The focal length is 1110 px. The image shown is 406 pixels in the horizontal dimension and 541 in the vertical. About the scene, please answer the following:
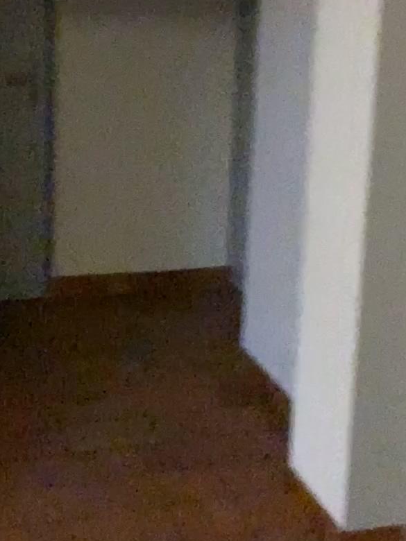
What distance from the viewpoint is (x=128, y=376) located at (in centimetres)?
423

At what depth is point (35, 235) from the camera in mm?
5000

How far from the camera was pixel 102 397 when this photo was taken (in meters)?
4.04

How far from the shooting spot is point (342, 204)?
2.88 m

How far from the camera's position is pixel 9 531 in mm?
3140

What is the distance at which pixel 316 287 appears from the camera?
3.11m

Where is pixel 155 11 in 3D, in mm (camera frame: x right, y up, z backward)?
(-216, 1151, -4863)

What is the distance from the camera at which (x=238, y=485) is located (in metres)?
3.44

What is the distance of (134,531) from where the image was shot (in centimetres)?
316

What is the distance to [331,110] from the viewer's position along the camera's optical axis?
2902 mm
